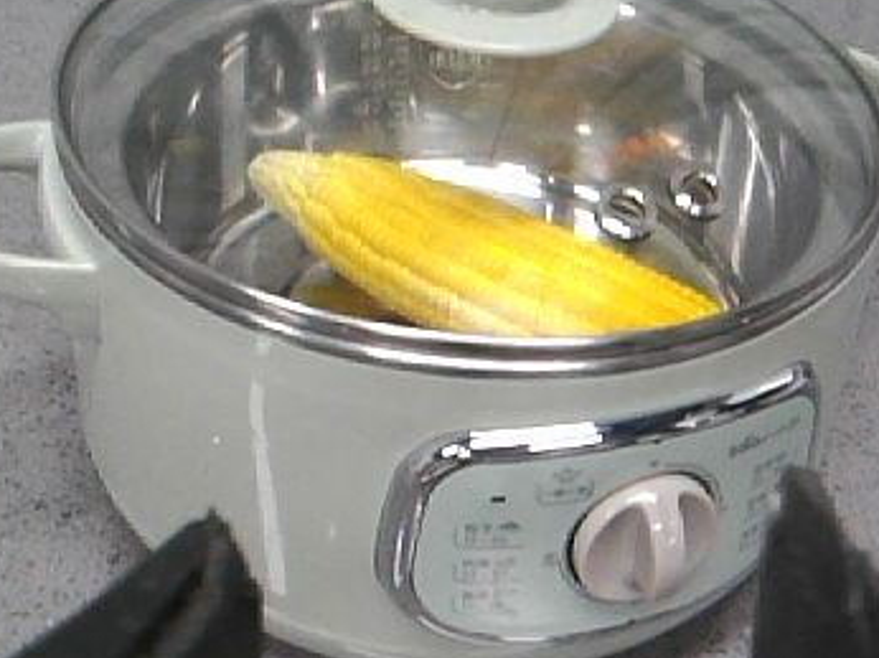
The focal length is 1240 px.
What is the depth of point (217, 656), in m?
0.101
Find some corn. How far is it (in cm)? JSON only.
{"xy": [440, 250], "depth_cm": 37.9}
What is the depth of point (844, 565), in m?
0.106
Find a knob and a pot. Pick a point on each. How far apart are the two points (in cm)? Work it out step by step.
Knob: pixel (644, 539), depth ≈ 30.2 cm
Pot: pixel (458, 504), depth ≈ 29.1 cm
Difference across the image ≈ 4.5 cm
Depth difference = 30.2 − 29.1 = 1.1 cm
Total distance = √(difference across the image² + depth difference²) = √(4.5² + 1.1²) = 4.6 cm
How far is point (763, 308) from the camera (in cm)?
30.6
